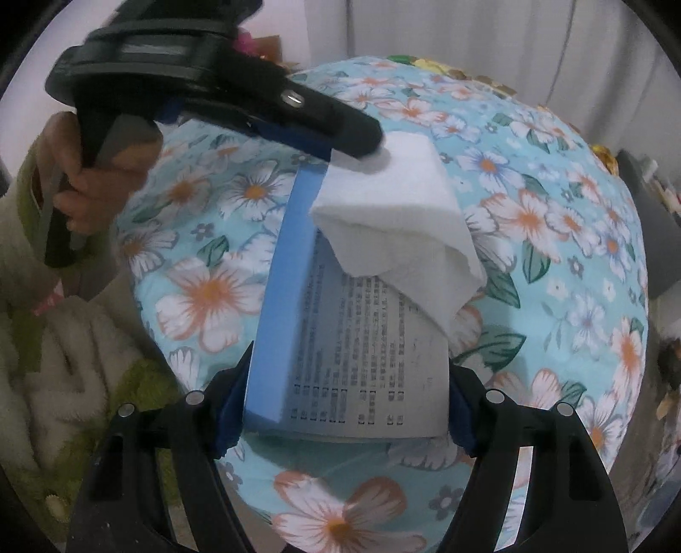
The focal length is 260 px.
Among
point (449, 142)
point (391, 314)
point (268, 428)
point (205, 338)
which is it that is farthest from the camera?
point (449, 142)

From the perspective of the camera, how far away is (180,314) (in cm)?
13.5

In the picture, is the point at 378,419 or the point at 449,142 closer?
the point at 378,419

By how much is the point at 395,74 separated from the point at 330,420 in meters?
0.439

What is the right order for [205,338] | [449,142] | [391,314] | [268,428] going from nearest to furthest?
[268,428] → [391,314] → [205,338] → [449,142]

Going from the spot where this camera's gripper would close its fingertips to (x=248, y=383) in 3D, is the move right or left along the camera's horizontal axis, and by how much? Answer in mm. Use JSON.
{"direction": "left", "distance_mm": 39}

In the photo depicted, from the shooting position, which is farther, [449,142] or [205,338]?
[449,142]

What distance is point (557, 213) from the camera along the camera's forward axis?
0.165 metres

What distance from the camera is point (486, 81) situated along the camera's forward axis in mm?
292

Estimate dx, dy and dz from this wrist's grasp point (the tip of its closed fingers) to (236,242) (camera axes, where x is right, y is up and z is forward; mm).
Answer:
(-74, 63, 31)

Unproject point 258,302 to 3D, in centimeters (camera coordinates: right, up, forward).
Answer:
(-4.9, -1.1, 13.9)

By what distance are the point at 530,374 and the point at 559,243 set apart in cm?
10.9

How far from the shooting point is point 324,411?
3.47 inches

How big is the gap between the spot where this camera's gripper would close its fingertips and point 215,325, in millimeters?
76

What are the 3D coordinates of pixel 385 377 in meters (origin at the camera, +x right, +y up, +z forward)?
(0.014, -0.035, 0.094)

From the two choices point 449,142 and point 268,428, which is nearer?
point 268,428

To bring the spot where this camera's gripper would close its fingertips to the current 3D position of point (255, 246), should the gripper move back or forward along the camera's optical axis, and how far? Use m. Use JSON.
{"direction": "forward", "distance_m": 0.028}

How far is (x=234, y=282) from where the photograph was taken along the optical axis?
5.71 inches

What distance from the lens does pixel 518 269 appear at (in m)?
0.142

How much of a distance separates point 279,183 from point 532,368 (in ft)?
0.692

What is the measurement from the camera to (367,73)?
309mm

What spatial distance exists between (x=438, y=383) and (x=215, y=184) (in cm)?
21.8

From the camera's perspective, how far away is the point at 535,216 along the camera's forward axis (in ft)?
0.536

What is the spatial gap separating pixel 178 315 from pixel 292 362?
0.091 meters

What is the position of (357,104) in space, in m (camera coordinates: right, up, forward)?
(0.011, 0.207, 0.253)

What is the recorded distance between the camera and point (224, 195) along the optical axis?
0.185 metres

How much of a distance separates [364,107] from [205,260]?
236 millimetres
